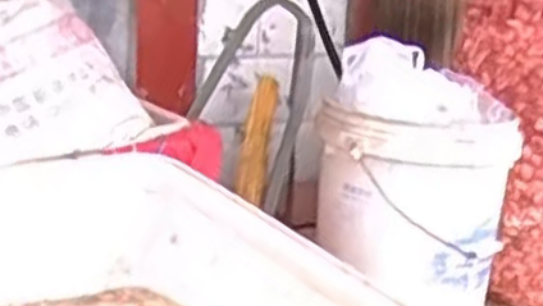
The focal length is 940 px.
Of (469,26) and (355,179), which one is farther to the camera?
(469,26)

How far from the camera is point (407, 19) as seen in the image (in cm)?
210.2

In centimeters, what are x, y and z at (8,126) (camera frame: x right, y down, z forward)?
(-34.3, -3.5, 121.6)

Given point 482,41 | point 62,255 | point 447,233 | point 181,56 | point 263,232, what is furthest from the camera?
point 181,56

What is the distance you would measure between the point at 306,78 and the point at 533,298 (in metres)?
0.511

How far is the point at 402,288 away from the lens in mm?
1381

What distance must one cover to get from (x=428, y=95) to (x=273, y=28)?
0.481 m

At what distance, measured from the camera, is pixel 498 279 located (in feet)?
5.079

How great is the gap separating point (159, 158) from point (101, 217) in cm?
10.9

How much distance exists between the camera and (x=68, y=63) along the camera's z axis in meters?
1.262

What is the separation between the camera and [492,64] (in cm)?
149.1

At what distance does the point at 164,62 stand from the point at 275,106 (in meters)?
0.219

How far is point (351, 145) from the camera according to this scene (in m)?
1.323

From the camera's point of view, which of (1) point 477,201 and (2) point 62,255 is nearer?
(2) point 62,255

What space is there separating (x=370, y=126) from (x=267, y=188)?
29.3cm

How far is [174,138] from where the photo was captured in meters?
1.342

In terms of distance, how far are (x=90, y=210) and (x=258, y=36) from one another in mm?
660

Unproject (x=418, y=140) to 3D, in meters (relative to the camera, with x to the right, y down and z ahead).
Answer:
(0.205, -0.018, 1.317)

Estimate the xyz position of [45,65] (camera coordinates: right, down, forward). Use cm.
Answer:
(-29.9, -11.5, 123.2)

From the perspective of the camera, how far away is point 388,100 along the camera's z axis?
1373mm

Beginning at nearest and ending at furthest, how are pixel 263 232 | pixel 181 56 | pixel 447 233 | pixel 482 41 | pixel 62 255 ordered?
pixel 263 232 → pixel 62 255 → pixel 447 233 → pixel 482 41 → pixel 181 56

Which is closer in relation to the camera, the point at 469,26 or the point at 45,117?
the point at 45,117

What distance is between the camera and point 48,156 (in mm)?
1266
